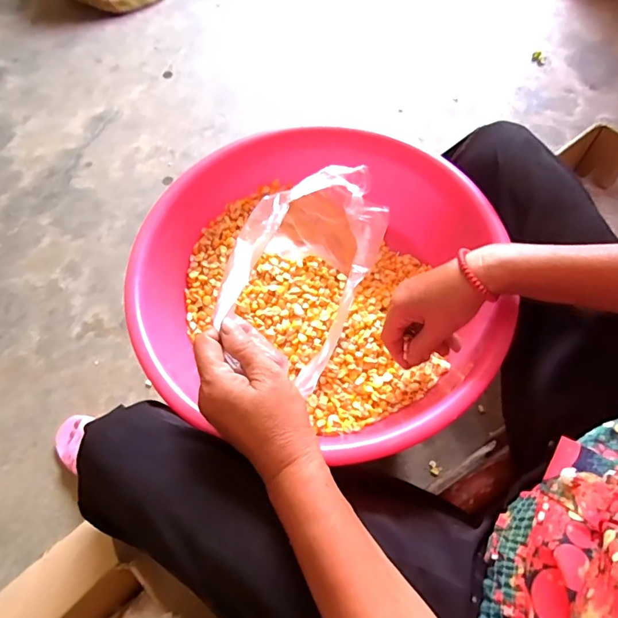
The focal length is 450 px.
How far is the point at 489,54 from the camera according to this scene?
1.182m

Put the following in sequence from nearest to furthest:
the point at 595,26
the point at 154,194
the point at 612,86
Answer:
the point at 154,194 → the point at 612,86 → the point at 595,26

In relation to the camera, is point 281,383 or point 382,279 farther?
point 382,279

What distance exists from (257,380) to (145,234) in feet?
0.737

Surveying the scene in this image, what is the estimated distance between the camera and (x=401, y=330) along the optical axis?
0.418 meters

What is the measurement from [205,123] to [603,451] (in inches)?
43.13

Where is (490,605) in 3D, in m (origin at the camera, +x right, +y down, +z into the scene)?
(0.122, 0.199, 0.302)

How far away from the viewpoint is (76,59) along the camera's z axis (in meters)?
1.206

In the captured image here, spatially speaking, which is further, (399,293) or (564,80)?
(564,80)

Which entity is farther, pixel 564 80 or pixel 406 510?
pixel 564 80

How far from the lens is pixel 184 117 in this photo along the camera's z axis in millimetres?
1116

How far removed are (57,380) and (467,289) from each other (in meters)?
0.751

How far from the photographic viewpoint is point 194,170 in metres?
0.491

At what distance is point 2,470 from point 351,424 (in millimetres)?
636

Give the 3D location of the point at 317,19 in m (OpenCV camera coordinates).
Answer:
(0.024, -0.848, 1.316)

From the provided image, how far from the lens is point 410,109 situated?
3.784 ft

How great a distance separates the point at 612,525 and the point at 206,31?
151.0cm

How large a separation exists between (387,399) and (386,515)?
0.437 ft

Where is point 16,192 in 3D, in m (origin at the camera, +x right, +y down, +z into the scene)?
(-0.667, -0.267, 1.025)

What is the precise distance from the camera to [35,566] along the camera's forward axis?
574 mm

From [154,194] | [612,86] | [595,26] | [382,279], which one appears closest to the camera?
[382,279]

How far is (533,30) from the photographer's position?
1210 mm

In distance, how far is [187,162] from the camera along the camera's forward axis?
1051 mm
